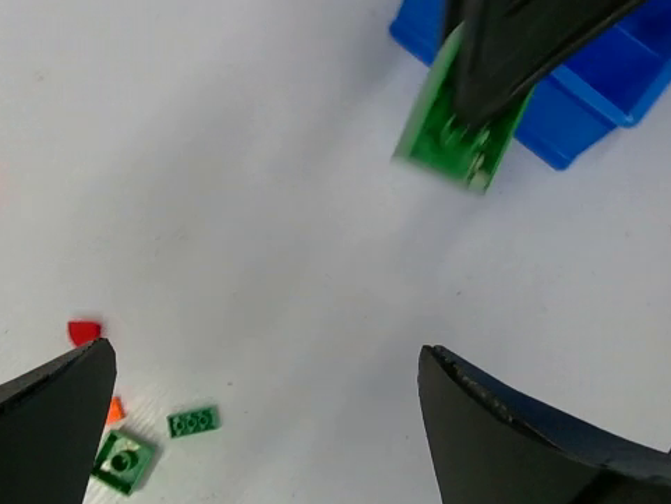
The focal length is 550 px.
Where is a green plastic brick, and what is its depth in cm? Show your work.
Position in the image: (197, 420)
Endpoints: (170, 427), (217, 416)
Size in pixels = sqrt((217 - 170)**2 + (427 - 416)**2) = 48 px
Real size ~ 3.3 cm
Depth = focal length * real size / size in pixels = 550 * 3.3 / 48 = 37.8 cm
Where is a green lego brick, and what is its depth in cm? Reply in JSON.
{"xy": [123, 462], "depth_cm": 35.7}
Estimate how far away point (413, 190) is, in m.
0.431
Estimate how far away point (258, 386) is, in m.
0.388
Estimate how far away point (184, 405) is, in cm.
38.1
